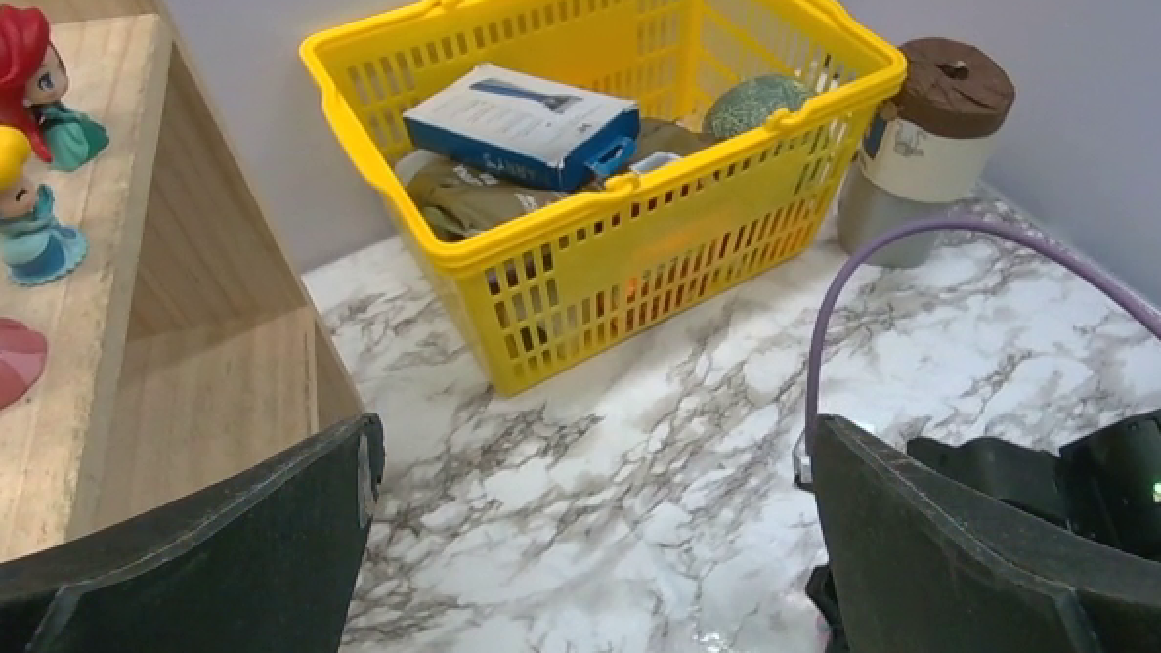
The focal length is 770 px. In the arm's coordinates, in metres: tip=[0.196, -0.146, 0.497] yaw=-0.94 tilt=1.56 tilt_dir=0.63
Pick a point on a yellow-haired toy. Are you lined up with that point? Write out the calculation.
Yellow-haired toy: at (42, 249)
Where the gripper would land if lowered straight down: below the picture
Offset right in the picture ≈ -0.184 m
Offset up in the picture ≈ 0.097 m
Picture right, in the arm's axes = (cos(yaw), sin(yaw)) = (cos(-0.94), sin(-0.94)) = (0.590, -0.808)
Picture up, in the arm's axes = (-sin(yaw), cos(yaw)) = (0.808, 0.590)
Move = offset right × picture right + offset up × picture up = -0.184 × (0.590, -0.808) + 0.097 × (0.808, 0.590) = (-0.030, 0.206) m
New position = tip + move = (0.196, -0.146) + (-0.030, 0.206) = (0.166, 0.060) m
Distance to move = √((-0.030)² + 0.206²) = 0.208 m
Lined up (within 0.02 m)? 0.208 ≥ 0.02, so no
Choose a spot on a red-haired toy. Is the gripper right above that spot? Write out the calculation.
Red-haired toy: at (32, 83)
Where the gripper would land if lowered straight down: below the picture
Offset right in the picture ≈ -0.200 m
Offset up in the picture ≈ 0.155 m
Picture right, in the arm's axes = (cos(yaw), sin(yaw)) = (cos(-0.94), sin(-0.94)) = (0.590, -0.808)
Picture up, in the arm's axes = (-sin(yaw), cos(yaw)) = (0.808, 0.590)
Move = offset right × picture right + offset up × picture up = -0.200 × (0.590, -0.808) + 0.155 × (0.808, 0.590) = (0.007, 0.253) m
New position = tip + move = (0.196, -0.146) + (0.007, 0.253) = (0.203, 0.107) m
Distance to move = √(0.007² + 0.253²) = 0.253 m
Lined up (within 0.02 m)? 0.253 ≥ 0.02, so no
